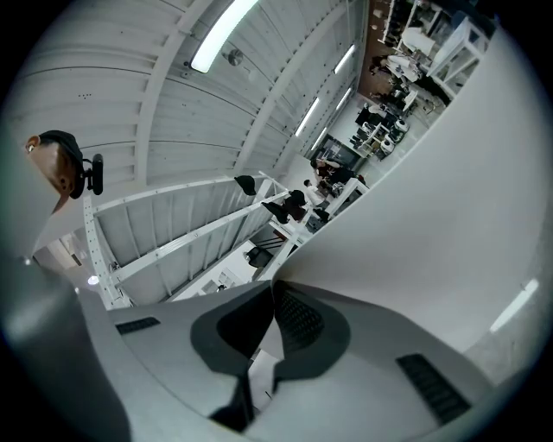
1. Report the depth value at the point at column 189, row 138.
around 1.37 m
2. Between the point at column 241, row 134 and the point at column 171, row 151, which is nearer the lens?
the point at column 171, row 151
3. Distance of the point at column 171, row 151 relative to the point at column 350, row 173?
around 2.75 m
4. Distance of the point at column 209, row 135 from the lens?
around 1.58 m
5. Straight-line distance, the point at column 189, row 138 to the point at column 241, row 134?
around 0.95 m
